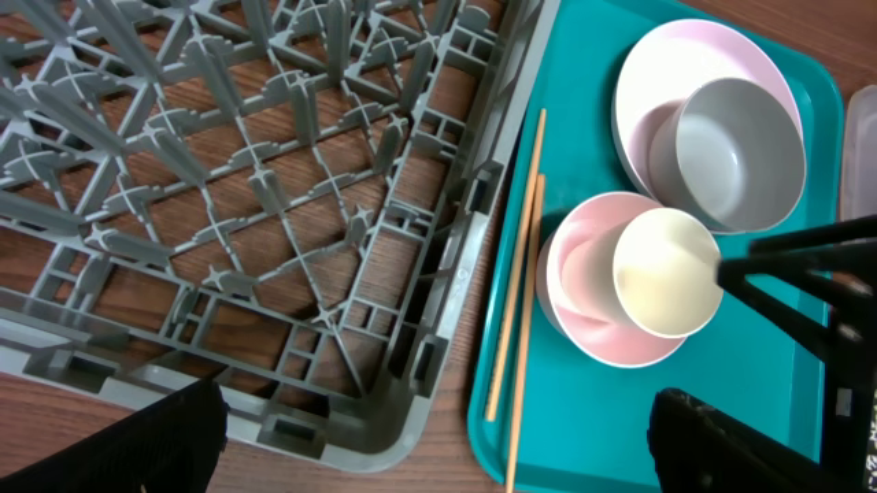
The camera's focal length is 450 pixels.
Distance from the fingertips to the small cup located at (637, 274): 8 in.
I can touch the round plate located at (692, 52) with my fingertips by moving 9 in right, 2 in up and 14 in forward.
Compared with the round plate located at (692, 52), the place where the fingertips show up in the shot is lower.
